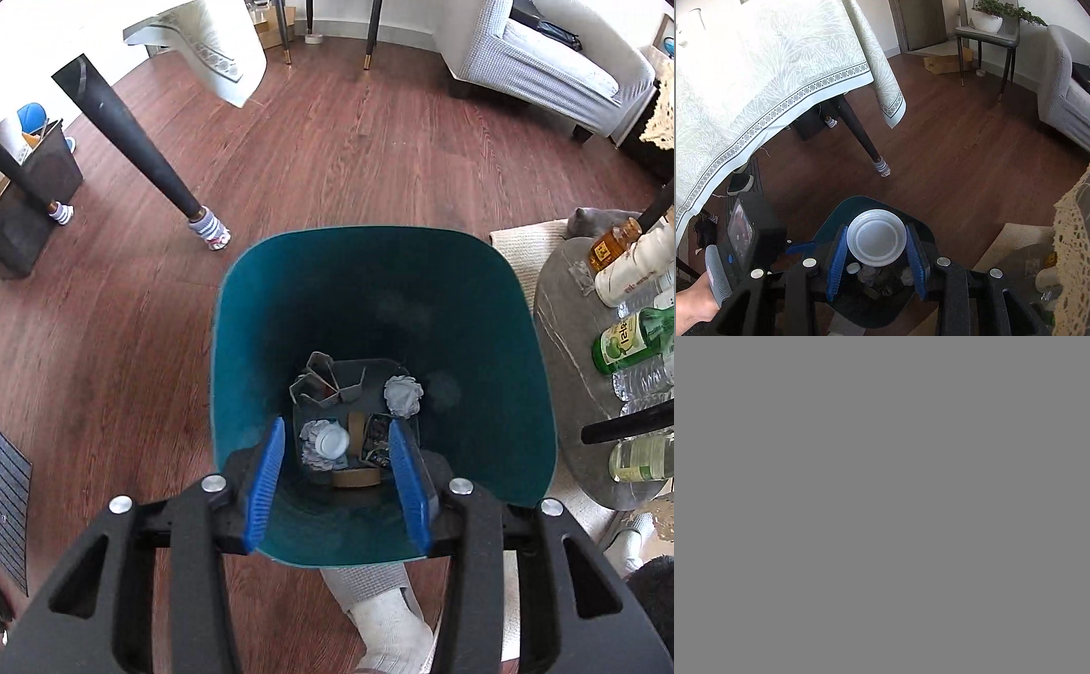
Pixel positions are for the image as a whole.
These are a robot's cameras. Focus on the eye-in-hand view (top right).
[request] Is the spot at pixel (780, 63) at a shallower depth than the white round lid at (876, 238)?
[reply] no
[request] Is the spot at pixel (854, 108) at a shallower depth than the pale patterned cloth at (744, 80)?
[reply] no
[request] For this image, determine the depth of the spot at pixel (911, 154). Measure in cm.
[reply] about 80.9 cm
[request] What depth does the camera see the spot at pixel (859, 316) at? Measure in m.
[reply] about 0.250 m
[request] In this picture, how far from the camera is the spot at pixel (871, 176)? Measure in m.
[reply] about 0.772 m
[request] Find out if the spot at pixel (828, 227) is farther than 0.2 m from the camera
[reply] yes
